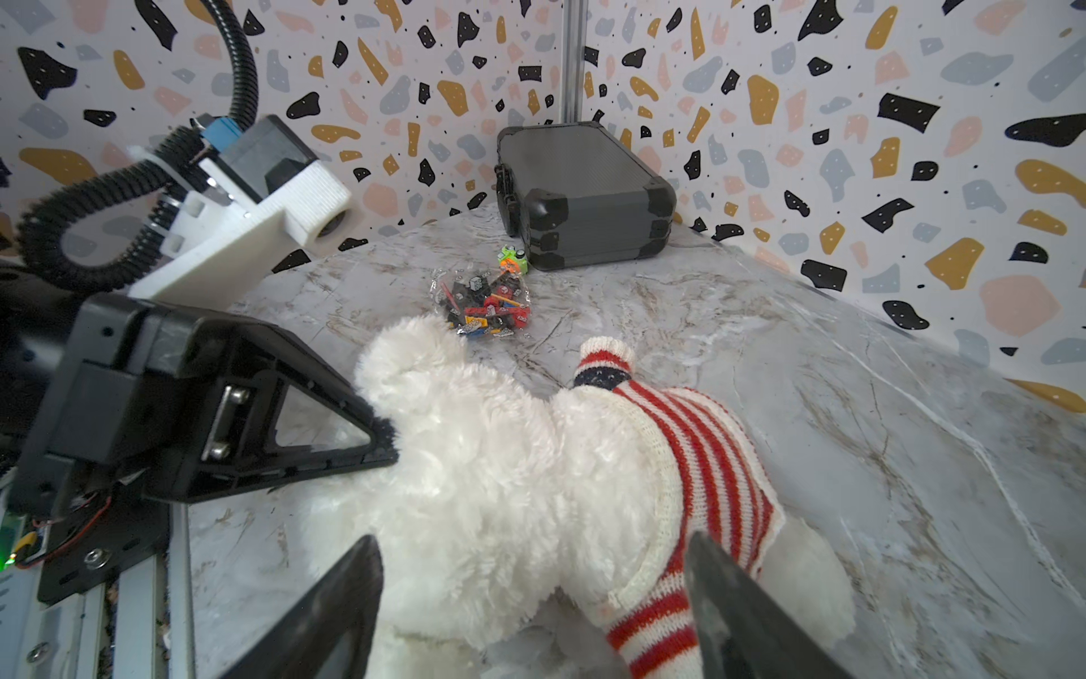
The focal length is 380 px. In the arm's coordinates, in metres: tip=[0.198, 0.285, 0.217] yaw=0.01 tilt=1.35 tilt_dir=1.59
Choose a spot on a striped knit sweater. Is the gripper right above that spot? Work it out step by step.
Striped knit sweater: at (729, 505)
Spot straight below the gripper: below the image
Gap right in the image ≈ 0.093 m
Gap up in the image ≈ 0.049 m
Image right, in the arm's axes = (cos(yaw), sin(yaw)) = (cos(0.01), sin(0.01)) = (1.000, 0.010)
Image up, in the arm's axes = (-sin(yaw), cos(yaw)) = (-0.010, 1.000)
Move = gap right × image right + gap up × image up = 0.093 × (1.000, 0.010) + 0.049 × (-0.010, 1.000) = (0.093, 0.050) m
Target = tip + move = (0.198, 0.285) + (0.093, 0.050) = (0.291, 0.335) m
Length of the move = √(0.093² + 0.050²) = 0.106 m
Lined up (within 0.02 m)? 0.106 ≥ 0.02, so no
